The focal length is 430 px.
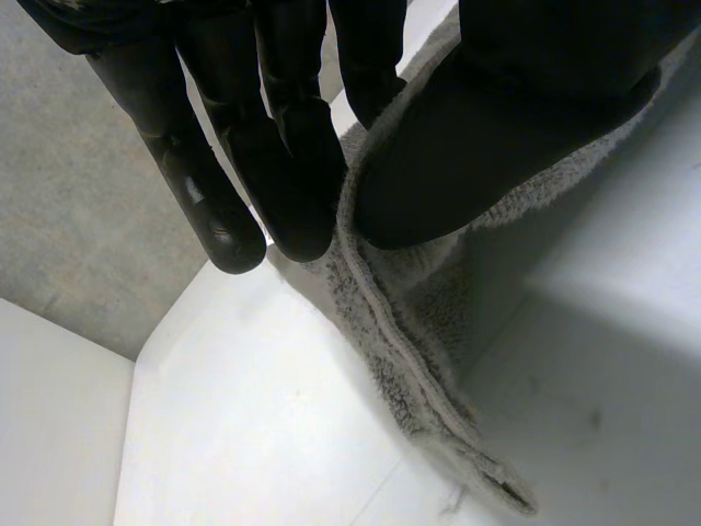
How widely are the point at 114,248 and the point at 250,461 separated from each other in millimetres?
469

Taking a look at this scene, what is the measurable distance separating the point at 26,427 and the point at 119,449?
3.53 inches

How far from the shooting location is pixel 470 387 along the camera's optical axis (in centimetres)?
16.7

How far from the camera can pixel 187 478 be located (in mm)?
308

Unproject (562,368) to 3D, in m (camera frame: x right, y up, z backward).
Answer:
(0.072, -0.035, -0.146)

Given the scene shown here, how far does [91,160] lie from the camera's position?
56.7 centimetres

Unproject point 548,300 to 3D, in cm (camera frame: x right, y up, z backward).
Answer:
(7.5, -1.3, -16.4)

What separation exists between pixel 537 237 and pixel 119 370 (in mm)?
594

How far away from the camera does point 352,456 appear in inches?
7.70

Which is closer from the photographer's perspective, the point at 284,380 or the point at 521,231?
the point at 521,231

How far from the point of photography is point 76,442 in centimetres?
43.4

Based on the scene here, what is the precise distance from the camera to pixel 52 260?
583 mm

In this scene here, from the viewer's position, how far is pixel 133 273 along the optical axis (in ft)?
2.054

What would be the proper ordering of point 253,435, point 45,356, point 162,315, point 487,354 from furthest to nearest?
point 162,315
point 45,356
point 253,435
point 487,354

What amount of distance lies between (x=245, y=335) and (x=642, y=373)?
0.302m

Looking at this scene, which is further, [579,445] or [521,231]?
[521,231]

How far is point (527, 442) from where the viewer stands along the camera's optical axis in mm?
142

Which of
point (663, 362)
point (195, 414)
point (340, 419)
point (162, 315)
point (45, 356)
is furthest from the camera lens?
point (162, 315)

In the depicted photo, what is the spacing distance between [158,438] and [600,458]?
38.3 cm

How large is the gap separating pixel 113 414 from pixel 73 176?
0.313 m

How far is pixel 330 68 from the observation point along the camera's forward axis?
0.653 metres

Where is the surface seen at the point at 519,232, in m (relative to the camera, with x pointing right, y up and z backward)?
(0.076, 0.015, -0.193)

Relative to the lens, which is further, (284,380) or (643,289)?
(284,380)
